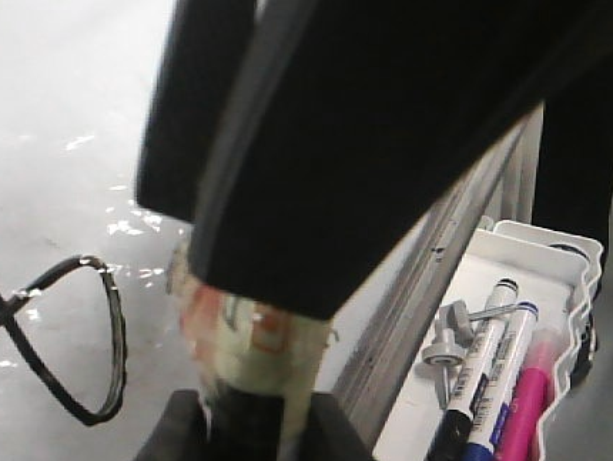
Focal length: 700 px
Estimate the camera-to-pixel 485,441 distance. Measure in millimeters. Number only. 388
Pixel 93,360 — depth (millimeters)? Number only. 176
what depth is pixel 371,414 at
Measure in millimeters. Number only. 223
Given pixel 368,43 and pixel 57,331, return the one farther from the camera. pixel 57,331
